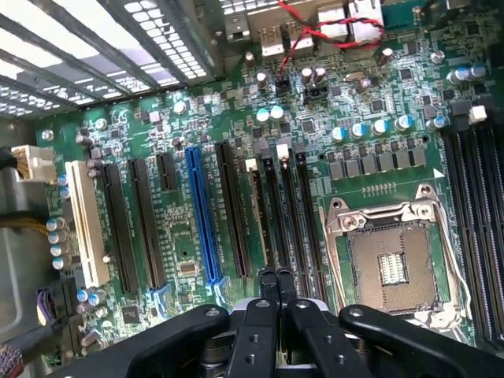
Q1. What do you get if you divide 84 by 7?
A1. It's 12

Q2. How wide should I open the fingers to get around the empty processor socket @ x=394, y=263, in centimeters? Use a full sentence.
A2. The empty processor socket @ x=394, y=263 is approximately 4.7 centimeters in width.

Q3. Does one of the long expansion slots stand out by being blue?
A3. Yes, one of the long slots is blue.

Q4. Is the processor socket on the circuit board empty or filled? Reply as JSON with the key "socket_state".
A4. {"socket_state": "empty"}

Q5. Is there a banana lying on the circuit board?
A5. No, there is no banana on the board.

